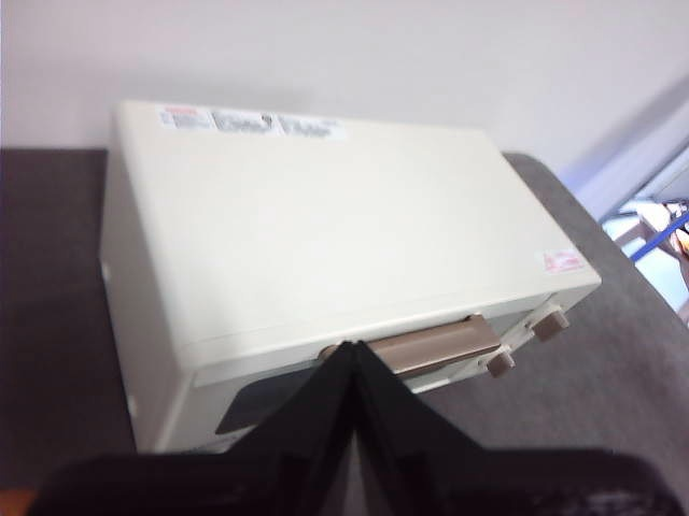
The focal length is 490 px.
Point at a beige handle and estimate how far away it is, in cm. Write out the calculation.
Position in the image: (410, 354)
Opposite edges: (430, 328), (440, 366)
Size in the image = √((440 - 430)² + (366 - 328)²) = 39 px
Physical size ≈ 2.6 cm
Distance from the camera = focal length × physical size / size in the image = 490 × 2.6 / 39 = 32.7 cm
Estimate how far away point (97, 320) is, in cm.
44.1
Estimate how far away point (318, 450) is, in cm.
7.9
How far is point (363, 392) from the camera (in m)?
0.102
